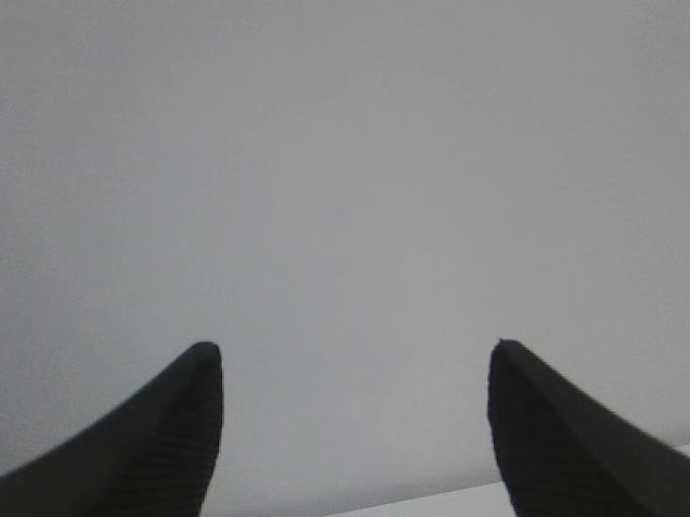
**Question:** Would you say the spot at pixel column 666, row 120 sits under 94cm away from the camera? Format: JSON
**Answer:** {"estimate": true}

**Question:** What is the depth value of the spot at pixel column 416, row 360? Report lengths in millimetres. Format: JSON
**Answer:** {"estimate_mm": 587}

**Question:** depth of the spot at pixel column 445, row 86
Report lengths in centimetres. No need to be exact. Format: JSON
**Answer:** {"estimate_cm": 48}

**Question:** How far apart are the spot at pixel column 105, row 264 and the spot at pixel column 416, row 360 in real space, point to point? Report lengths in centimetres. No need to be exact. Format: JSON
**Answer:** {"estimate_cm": 34}

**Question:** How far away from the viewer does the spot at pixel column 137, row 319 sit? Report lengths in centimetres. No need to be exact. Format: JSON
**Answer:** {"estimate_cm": 53}

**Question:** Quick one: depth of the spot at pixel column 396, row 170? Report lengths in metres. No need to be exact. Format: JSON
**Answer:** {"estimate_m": 0.50}

